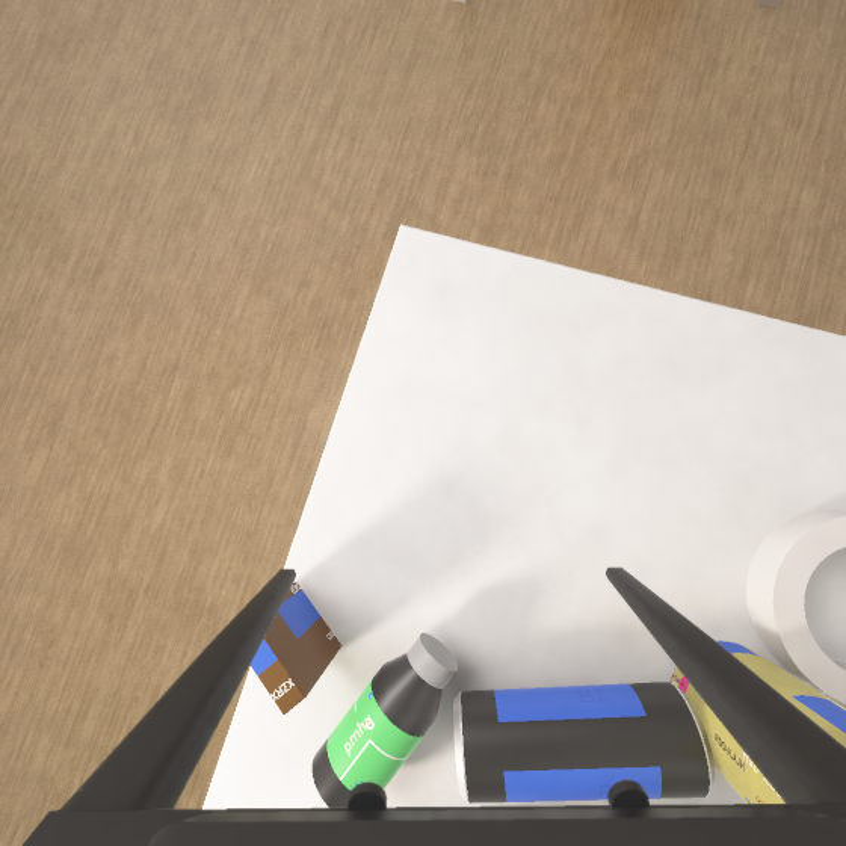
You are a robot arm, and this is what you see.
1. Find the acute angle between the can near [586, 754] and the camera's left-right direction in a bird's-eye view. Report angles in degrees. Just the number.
5
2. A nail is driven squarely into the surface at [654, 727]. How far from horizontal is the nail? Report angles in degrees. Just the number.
50
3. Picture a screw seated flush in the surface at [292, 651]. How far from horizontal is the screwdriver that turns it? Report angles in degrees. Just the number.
0
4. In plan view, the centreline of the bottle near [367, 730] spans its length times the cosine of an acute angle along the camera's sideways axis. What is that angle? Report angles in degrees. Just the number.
52
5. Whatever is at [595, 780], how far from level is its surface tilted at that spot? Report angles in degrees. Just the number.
11
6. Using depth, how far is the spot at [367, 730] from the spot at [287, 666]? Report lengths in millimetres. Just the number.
63
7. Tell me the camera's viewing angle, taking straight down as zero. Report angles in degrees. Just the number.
8
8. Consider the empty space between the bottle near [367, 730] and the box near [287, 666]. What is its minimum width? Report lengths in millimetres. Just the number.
27
